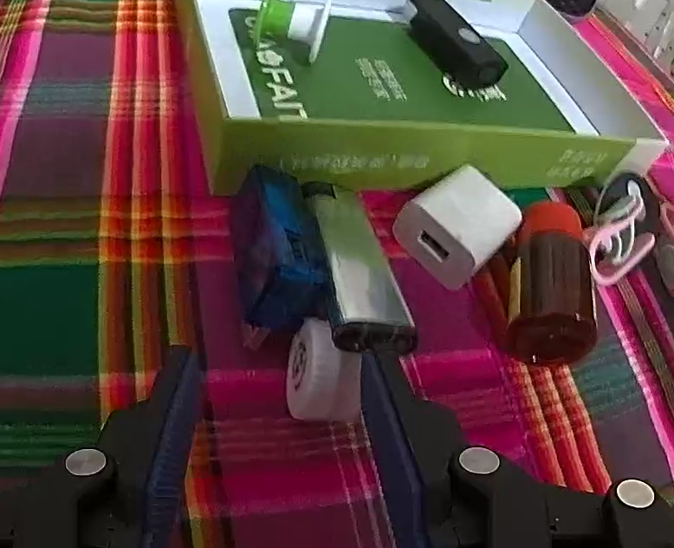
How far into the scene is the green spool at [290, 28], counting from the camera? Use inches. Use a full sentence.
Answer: The green spool at [290, 28] is at a depth of 8.9 in.
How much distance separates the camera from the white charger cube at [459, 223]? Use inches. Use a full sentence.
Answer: Relative to the camera, the white charger cube at [459, 223] sits at a depth of 7.1 in.
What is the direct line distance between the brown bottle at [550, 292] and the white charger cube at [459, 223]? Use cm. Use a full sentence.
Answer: Measured in 3D, the distance from the brown bottle at [550, 292] to the white charger cube at [459, 223] is 4.0 cm.
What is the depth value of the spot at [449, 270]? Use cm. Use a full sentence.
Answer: From where the picture was taken, the spot at [449, 270] is about 18.3 cm away.
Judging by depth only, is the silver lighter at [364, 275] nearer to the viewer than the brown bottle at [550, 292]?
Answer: Yes.
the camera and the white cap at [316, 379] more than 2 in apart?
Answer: Yes.
